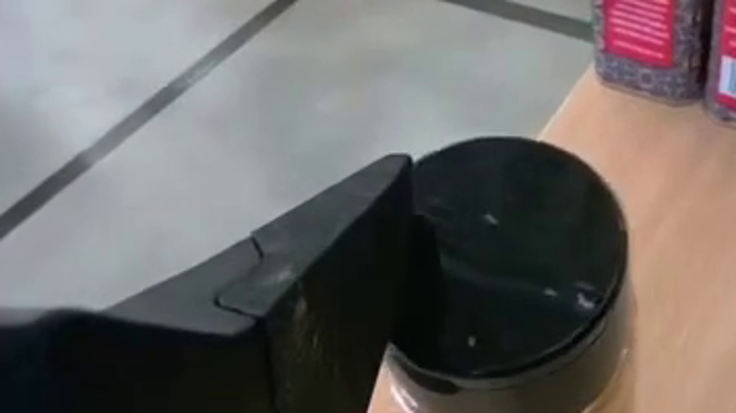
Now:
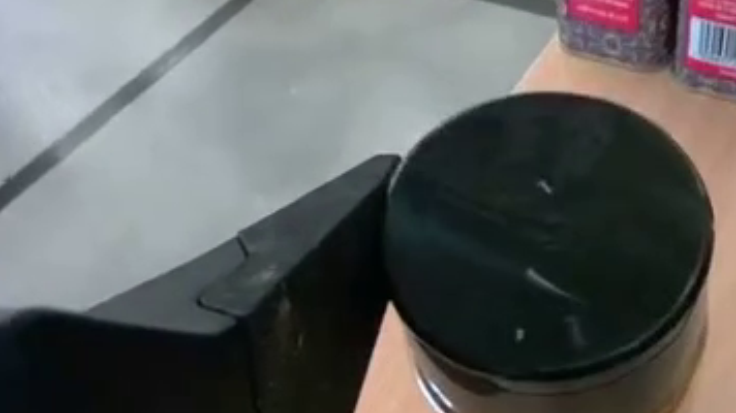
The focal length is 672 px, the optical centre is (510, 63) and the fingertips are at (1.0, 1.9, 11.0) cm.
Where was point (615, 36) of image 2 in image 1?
[650, 71]
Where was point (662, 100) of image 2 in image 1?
[693, 133]
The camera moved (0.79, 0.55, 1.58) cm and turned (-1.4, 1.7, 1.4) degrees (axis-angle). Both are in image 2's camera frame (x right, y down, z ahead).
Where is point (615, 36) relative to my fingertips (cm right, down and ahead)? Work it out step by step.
Match in image 1: (650, 71)
Lens distortion: small, but there's too little parallax to triangulate reliably
Depth by eye ≈ 25.6 cm
Right of the camera = (x − centre x) × depth ÷ focal length = (615 − 510) × 25.6 ÷ 672 = 4.0 cm
Down from the camera = (y − centre y) × depth ÷ focal length = (36 − 63) × 25.6 ÷ 672 = -1.0 cm
Offset = (right, down, depth) − fingertips = (4.0, -1.0, 25.6) − (1.0, 1.9, 11.0) = (3.0, -2.9, 14.6) cm
Between the fingers? no
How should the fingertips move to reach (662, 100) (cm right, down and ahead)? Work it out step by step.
Match in image 1: (693, 133)
Lens distortion: small
Without the rotation = (693, 133) rotated by (1.4, -1.7, -1.4) degrees = (673, 112)
Disparity in y = 112 − 100 = 12 px
Pixels from centre = 112 − 63 = 49 px
Depth = (focal length × move down − pixels from centre × move ahead) ÷ disparity = (672 × 0.55 − 49 × 1.58) ÷ 12 = (369.6 − 77.42) ÷ 12 = 292.18 ÷ 12 = 24.3 cm
Right of the camera = (x − centre x) × depth ÷ focal length = (662 − 510) × 24.3 ÷ 672 = 5.5 cm
Down from the camera = (y − centre y) × depth ÷ focal length = (100 − 63) × 24.3 ÷ 672 = 1.3 cm
Offset = (right, down, depth) − fingertips = (5.5, 1.3, 24.3) − (1.0, 1.9, 11.0) = (4.5, -0.6, 13.3) cm
Between the fingers? no
